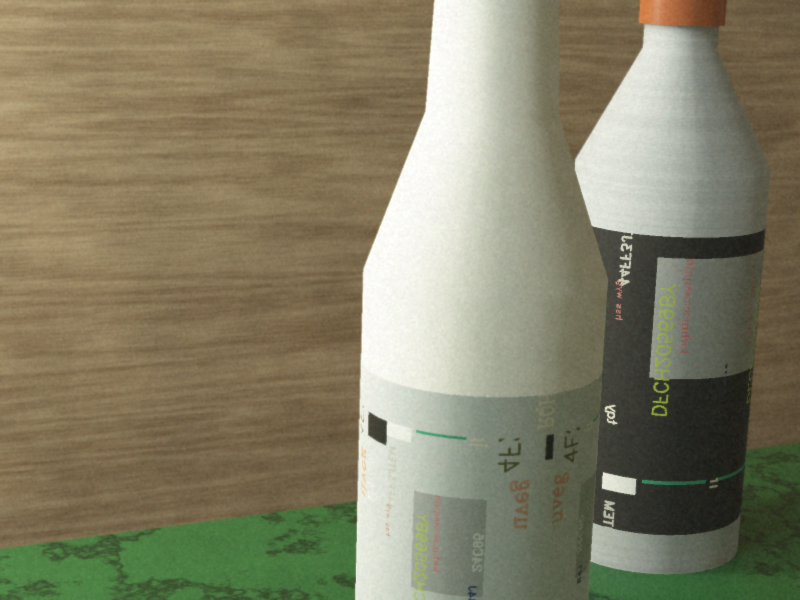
[request] Give the 3D distance separating the bottle at [675, 297] and the spot at [559, 274]. No need to be exact.
[reply] about 177 mm
[request] Which of the bottle at [675, 297] or the spot at [229, 271] is the shorter distance from the camera?
[reply] the bottle at [675, 297]
[request] I want to know how far the spot at [377, 341] is from the spot at [229, 271]. No need to be exact.
[reply] about 538 mm
[request] How long would a straight line from the spot at [350, 329] to the spot at [767, 292] be? No need to be exact.
[reply] about 324 mm
